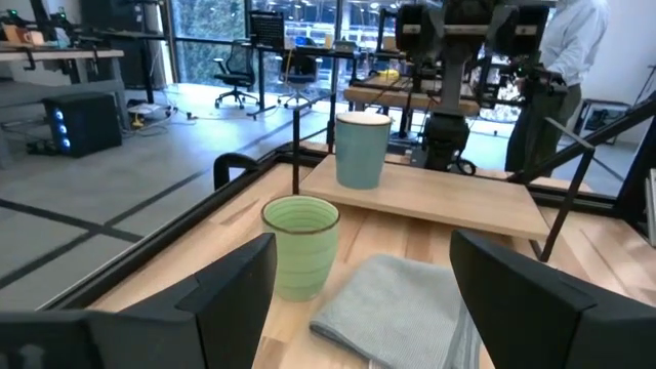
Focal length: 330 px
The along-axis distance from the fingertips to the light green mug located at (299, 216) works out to 27 cm.
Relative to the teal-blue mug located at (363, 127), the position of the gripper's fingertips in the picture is lower.
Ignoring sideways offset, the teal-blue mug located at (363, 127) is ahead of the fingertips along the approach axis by 42 cm.
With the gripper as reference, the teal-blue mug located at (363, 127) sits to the right.
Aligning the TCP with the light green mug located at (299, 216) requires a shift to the left.
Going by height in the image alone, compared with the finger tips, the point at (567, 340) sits lower.
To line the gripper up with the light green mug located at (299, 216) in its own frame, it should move 5 cm to the left and 12 cm down.
